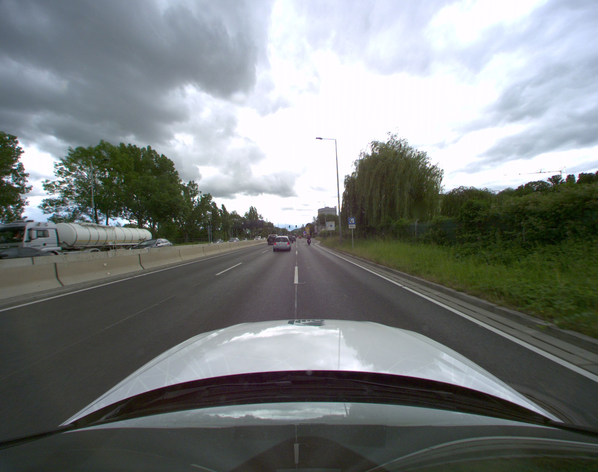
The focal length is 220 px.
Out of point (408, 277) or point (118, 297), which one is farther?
point (408, 277)

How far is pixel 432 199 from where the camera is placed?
24.2 m

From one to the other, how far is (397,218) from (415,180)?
14.0ft

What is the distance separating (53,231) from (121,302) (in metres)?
19.1

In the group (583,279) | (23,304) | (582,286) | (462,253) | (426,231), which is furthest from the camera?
(426,231)

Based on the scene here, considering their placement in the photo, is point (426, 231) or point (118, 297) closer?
point (118, 297)

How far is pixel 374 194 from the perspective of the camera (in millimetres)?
22206

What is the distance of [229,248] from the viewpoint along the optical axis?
23687mm

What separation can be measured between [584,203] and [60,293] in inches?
592

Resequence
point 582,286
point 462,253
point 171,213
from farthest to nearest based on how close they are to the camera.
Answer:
point 171,213
point 462,253
point 582,286

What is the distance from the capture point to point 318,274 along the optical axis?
8.82 meters

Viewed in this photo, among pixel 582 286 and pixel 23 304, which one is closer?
pixel 582 286

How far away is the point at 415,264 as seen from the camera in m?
8.77

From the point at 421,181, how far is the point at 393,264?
1981 cm

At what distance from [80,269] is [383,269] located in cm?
1121

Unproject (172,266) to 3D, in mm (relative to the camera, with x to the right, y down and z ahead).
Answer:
(-6909, 1655, 11809)

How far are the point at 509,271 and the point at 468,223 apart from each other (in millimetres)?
5720

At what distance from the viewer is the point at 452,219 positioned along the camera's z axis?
12.0 m

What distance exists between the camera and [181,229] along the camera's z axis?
2949 inches

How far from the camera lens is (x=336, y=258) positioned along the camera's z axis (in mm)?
14877

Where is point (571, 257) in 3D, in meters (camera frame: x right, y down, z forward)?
(6.82, 0.56, 5.69)

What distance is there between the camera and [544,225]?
7243 mm

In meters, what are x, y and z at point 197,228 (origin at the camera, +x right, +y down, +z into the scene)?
(-34.16, -2.13, 72.05)
